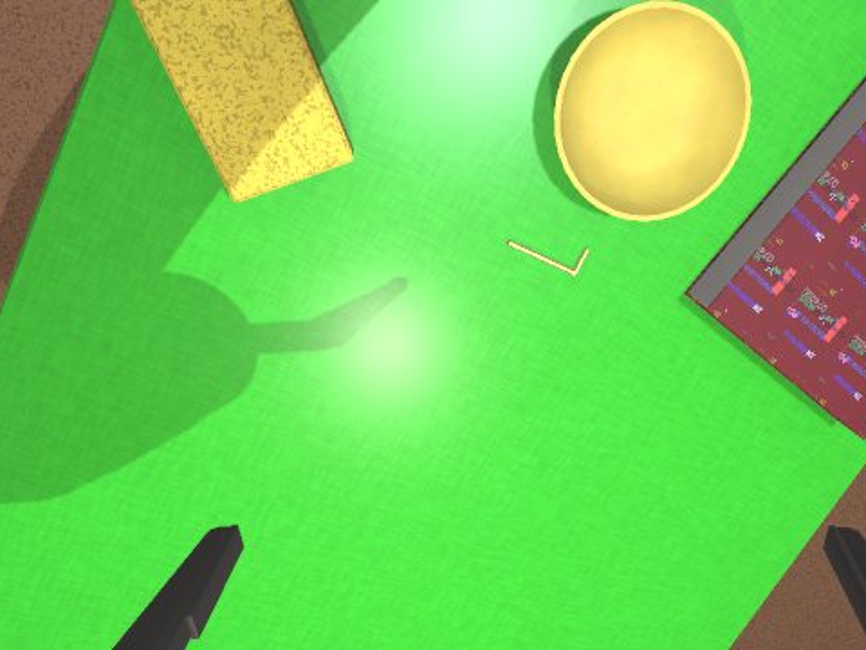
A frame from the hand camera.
[request] Please report the up or down distance, in the wrist camera image, between the gripper's pointing line and the bowl located at (652, 111). Use inches. Reply in plain English.
[reply] From the hand camera's perspective, the bowl located at (652, 111) is offset from the gripper centerline by 0.9 in up.
[request] Distance the end effector must still advance to come level with the sponge located at (249, 89), in inches? Reply in plain English.
[reply] The remaining forward travel before the fingers are even with the sponge located at (249, 89) is 8.5 in.
[request] In 3D, how far are the fingertips from point (33, 622), in inches? Reply in plain English.
[reply] Distance from the claw tips to point (33, 622) is estimated at 16.6 in.
[request] how much sideways and how much vertical for the gripper to target the sponge located at (249, 89)
Use inches. Reply in plain English.
[reply] The lateral and vertical move bringing the gripper in line with the sponge located at (249, 89) is 4.9 in to the left and 1.8 in up.
[request] How far left or right should I steer the arm to line up with the bowl located at (652, 111), in inches? Reply in plain English.
[reply] The off-center distance of the bowl located at (652, 111) from the gripper centerline is 2.6 in to the right.
[request] What's the horizontal offset of the hex key located at (549, 260) from the tool tip in this view, in inches? Reply in plain English.
[reply] Laterally, the hex key located at (549, 260) lies away from the gripper tips by 0.4 in to the right.
